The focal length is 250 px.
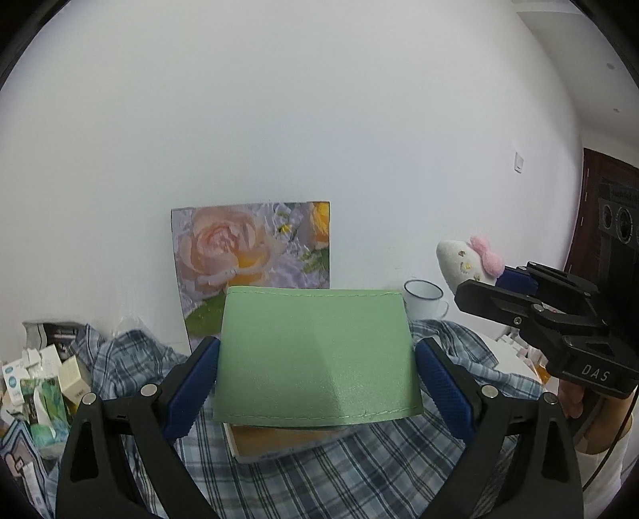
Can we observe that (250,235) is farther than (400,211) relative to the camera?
No

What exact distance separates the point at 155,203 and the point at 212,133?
0.158 metres

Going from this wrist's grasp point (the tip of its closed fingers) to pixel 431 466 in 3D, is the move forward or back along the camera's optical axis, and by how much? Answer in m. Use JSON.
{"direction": "forward", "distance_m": 0.114}

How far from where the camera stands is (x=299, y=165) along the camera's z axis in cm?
44.0

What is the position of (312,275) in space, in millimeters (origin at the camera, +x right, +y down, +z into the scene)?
(-14, 12, 475)

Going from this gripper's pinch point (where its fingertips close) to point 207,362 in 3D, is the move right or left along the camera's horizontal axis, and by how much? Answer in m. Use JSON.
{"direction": "left", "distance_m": 0.046}

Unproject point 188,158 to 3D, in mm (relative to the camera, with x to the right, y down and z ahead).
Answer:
(-229, -193, 353)

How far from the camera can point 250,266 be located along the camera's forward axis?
0.432 metres

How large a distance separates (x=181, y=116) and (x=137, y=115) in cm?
9.0

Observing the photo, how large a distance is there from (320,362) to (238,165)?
1.302 feet

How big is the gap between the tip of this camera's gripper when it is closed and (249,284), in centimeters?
33.3

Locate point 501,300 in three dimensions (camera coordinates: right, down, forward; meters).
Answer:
(0.094, 0.016, 0.101)

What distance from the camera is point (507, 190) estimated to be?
75.5cm

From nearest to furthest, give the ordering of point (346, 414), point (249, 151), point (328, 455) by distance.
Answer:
point (346, 414)
point (328, 455)
point (249, 151)

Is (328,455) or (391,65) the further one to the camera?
(391,65)

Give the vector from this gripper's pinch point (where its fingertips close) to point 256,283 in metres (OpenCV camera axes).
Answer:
(-0.116, -0.008, 0.312)

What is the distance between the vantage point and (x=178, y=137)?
1.090ft

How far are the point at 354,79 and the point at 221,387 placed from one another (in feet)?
1.871

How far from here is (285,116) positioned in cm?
39.3

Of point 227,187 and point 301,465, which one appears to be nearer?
point 301,465

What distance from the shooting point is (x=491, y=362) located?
40.6 cm

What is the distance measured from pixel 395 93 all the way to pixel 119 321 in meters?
0.802

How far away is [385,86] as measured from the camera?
1.444ft

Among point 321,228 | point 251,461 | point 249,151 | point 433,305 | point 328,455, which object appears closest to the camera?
point 251,461

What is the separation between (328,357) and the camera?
4.16 inches

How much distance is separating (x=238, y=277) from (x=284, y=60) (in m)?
0.434

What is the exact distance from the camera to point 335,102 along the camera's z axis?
41.7 centimetres
